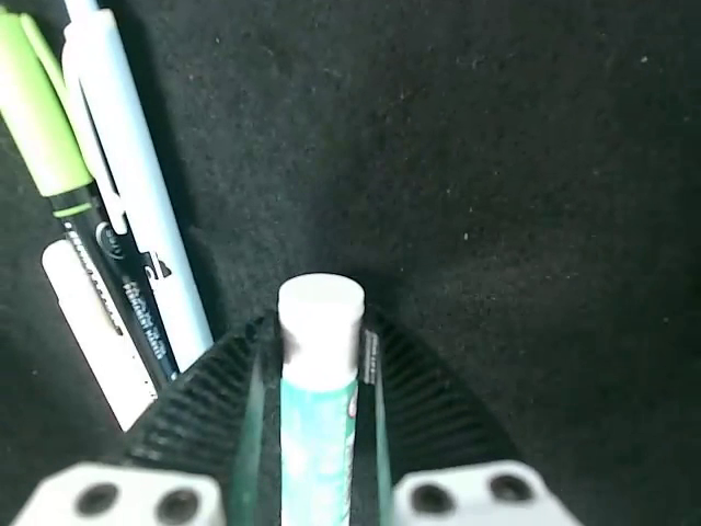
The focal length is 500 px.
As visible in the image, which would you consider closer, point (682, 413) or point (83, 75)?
point (83, 75)

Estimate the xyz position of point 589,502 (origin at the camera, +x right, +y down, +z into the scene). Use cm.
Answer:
(8.5, 8.4, 17.2)

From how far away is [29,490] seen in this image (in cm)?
19.0

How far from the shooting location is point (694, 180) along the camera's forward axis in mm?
121

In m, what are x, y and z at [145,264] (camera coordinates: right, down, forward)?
(-0.054, 0.002, 0.134)

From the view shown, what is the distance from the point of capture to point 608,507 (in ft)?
0.566

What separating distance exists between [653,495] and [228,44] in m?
0.193

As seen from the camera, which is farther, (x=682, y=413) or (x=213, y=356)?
(x=682, y=413)

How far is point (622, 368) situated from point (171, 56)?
149 mm

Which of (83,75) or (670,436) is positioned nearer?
(83,75)

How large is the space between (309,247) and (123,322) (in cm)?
5.9

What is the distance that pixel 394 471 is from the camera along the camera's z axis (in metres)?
0.082

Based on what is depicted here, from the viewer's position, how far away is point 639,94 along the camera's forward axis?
0.371 feet

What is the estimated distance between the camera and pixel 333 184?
128 mm

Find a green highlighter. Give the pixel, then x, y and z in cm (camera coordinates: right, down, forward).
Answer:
[38,119], at (-7.4, -3.3, 12.0)

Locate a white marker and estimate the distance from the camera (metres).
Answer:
(93, 328), 0.143 metres

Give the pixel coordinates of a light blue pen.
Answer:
[131, 186]

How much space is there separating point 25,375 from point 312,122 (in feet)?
0.419

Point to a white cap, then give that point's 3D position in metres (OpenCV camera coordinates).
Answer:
[319,312], at (-0.006, 0.013, 0.119)

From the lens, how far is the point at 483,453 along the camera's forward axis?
0.085 m

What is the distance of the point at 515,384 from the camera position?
15.1 centimetres
